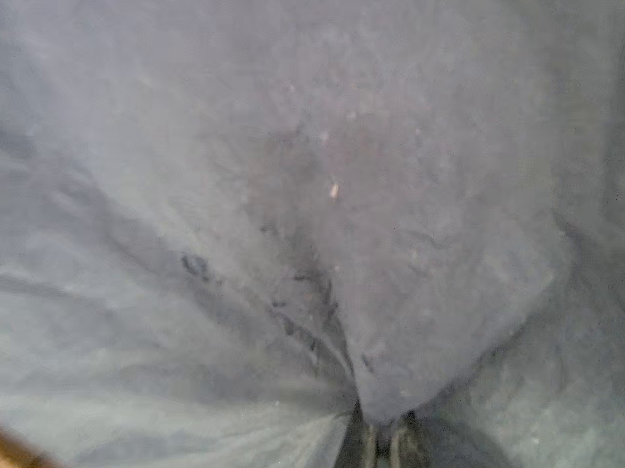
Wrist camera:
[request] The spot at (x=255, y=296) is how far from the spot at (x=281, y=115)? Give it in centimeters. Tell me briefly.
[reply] distance from the spot at (x=281, y=115) to the spot at (x=255, y=296) is roughly 4.3 centimeters
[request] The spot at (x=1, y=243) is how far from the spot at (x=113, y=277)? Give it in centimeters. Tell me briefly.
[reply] distance from the spot at (x=113, y=277) to the spot at (x=1, y=243) is roughly 2.4 centimeters
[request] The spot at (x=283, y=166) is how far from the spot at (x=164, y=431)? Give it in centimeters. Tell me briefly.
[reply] distance from the spot at (x=164, y=431) to the spot at (x=283, y=166) is roughly 7.6 centimeters
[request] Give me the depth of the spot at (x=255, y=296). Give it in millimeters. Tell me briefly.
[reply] Seen from the camera, the spot at (x=255, y=296) lies at a depth of 90 millimeters.
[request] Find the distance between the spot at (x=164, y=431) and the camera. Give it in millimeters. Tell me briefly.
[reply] The z-distance from the camera to the spot at (x=164, y=431) is 102 millimeters.
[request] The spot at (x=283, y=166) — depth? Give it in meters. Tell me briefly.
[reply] The spot at (x=283, y=166) has a depth from the camera of 0.080 meters.
